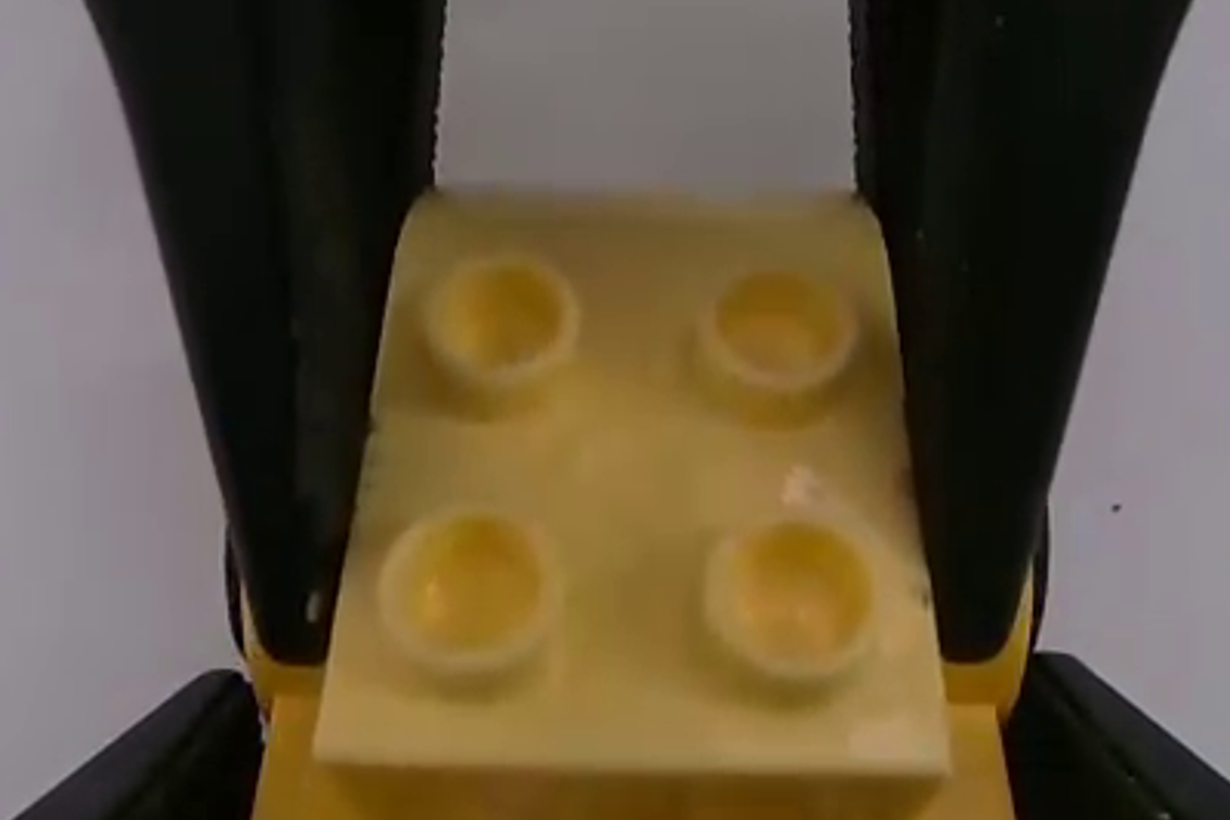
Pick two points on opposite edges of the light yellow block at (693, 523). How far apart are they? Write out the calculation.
Actual size ≈ 3.3 cm
Edge pixels: (354, 521), (912, 525)
Size in the image = √((912 − 354)² + (525 − 521)²) = 558 px
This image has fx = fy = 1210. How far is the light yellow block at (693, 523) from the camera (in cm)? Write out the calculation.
Depth = focal length × actual size ÷ size in the image = 1210 × 3.3 ÷ 558 = 7.2 cm
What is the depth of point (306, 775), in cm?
7.5
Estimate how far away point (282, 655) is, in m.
0.07
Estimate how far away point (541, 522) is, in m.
0.07
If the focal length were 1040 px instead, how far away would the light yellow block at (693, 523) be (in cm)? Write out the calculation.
Depth = focal length × actual size ÷ size in the image = 1040 × 3.3 ÷ 558 = 6.2 cm
